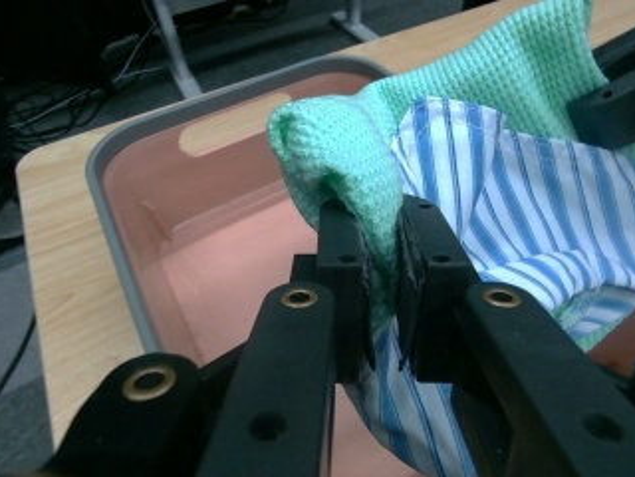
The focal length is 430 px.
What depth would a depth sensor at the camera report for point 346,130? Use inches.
4.0in
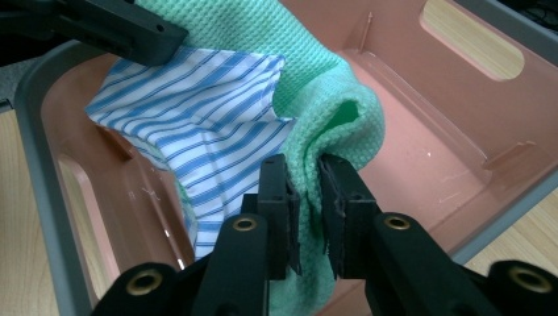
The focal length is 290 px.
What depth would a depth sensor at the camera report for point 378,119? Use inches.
3.7in
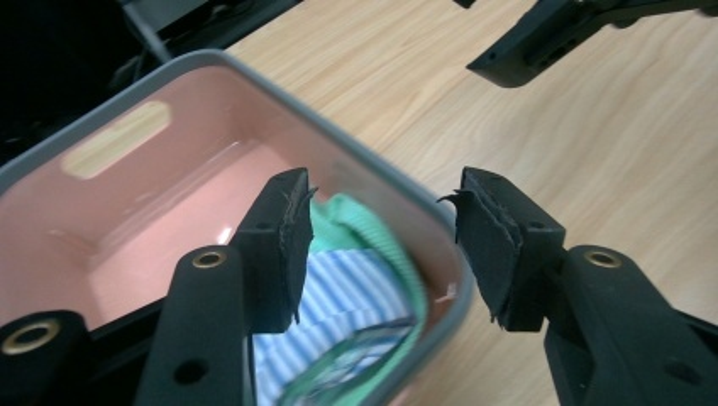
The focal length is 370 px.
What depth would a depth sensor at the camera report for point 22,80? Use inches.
53.2in
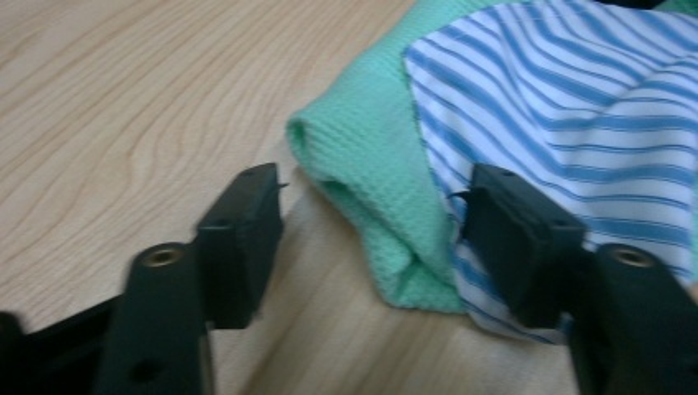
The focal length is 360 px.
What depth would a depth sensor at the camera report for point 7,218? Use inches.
4.1in
